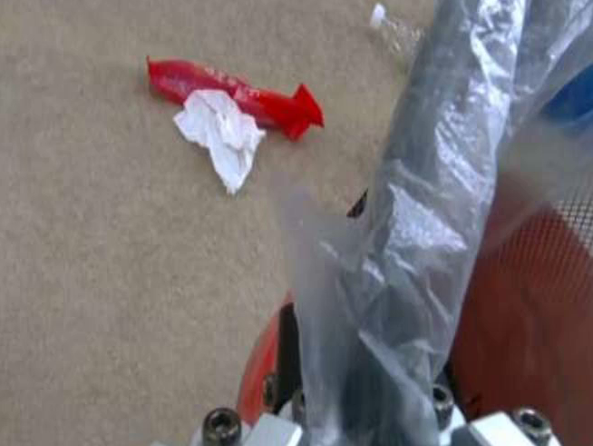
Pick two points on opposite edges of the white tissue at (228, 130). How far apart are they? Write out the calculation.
Actual size ≈ 6.6 cm
Opposite edges: (207, 148), (248, 115)
Apparent size = sqrt((248 - 207)^2 + (148 - 115)^2) = 53 px
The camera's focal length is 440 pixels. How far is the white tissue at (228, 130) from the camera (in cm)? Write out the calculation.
Depth = focal length * actual size / apparent size = 440 * 6.6 / 53 = 54.8 cm
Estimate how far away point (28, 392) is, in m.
0.38
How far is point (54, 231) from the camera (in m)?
0.44
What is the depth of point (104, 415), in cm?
39.3
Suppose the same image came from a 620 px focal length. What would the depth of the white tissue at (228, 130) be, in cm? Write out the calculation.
Depth = focal length * actual size / apparent size = 620 * 6.6 / 53 = 77.2 cm
